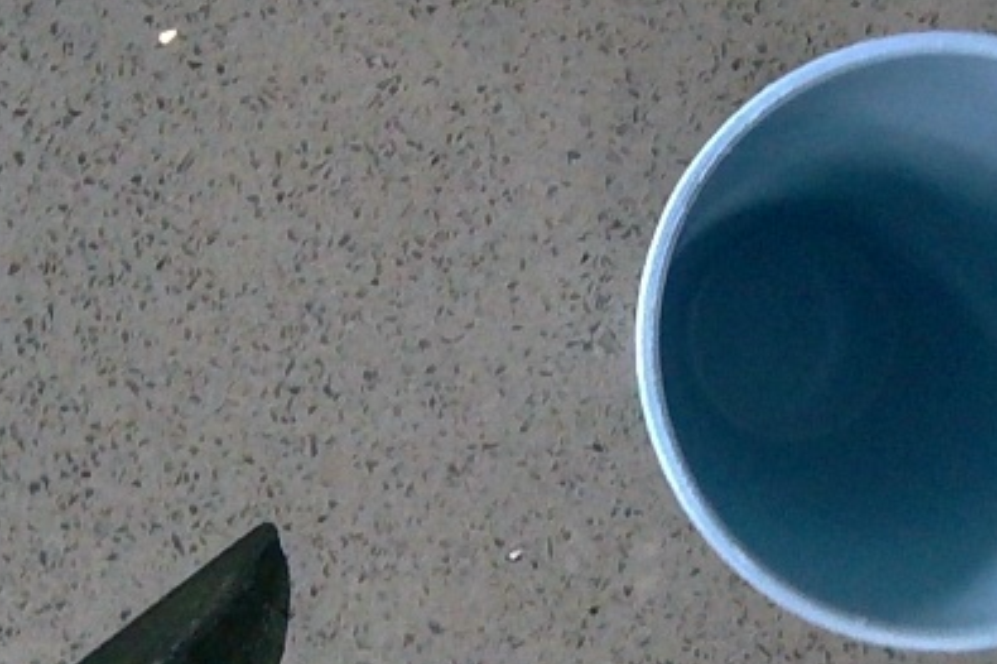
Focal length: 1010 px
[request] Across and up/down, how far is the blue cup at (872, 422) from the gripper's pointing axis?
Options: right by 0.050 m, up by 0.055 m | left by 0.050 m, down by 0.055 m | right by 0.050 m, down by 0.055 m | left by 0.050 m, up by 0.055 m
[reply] right by 0.050 m, down by 0.055 m
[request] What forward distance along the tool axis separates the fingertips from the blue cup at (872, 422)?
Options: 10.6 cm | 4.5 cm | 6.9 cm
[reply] 10.6 cm
